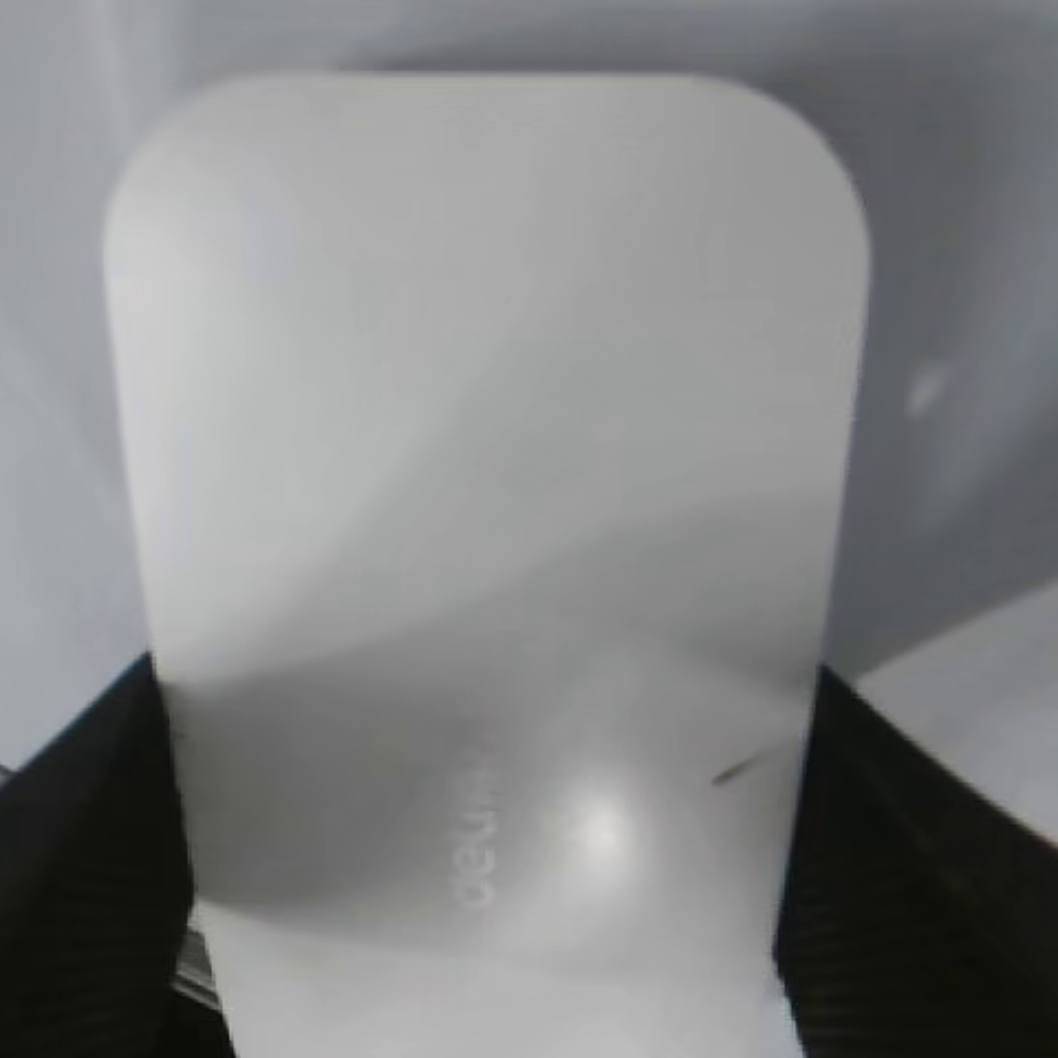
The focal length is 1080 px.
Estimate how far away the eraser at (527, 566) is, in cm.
9.5
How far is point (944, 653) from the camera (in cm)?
13.1
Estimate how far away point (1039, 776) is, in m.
0.139
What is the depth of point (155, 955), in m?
0.098
